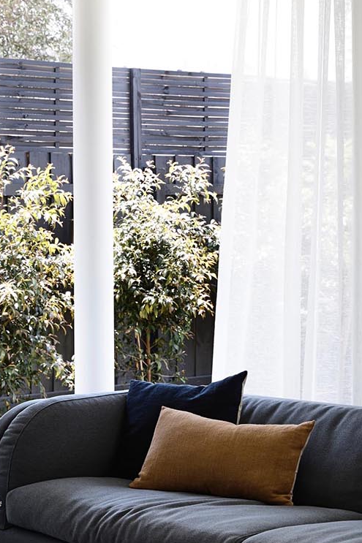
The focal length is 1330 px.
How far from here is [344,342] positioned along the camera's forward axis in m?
5.24

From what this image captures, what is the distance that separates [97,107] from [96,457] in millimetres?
1797

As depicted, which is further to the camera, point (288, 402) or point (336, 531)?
point (288, 402)

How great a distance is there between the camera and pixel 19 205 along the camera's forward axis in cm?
679

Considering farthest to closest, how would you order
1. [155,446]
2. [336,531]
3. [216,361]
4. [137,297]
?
[137,297] → [216,361] → [155,446] → [336,531]

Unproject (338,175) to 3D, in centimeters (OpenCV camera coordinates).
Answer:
(62, -38, 523)

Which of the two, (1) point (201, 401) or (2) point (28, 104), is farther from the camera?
(2) point (28, 104)

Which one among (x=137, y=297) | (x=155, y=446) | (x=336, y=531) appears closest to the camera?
(x=336, y=531)

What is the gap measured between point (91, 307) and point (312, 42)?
5.05 ft

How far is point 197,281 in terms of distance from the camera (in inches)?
277

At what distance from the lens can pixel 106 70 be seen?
595 cm

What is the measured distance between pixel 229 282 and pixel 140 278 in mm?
1417

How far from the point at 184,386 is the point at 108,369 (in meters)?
1.10

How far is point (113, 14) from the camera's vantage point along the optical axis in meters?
7.24

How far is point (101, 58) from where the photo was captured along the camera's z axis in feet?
19.4

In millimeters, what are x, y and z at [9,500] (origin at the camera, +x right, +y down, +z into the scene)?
(-586, 778, 4588)

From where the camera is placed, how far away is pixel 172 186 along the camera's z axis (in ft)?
24.4

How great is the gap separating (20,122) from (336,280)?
240cm

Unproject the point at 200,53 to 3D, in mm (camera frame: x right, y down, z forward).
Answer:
(110, -1260, 7664)

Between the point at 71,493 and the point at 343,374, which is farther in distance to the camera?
the point at 343,374

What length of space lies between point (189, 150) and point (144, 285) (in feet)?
3.27

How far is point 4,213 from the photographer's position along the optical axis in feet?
22.0

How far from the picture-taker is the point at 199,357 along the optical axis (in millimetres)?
7344
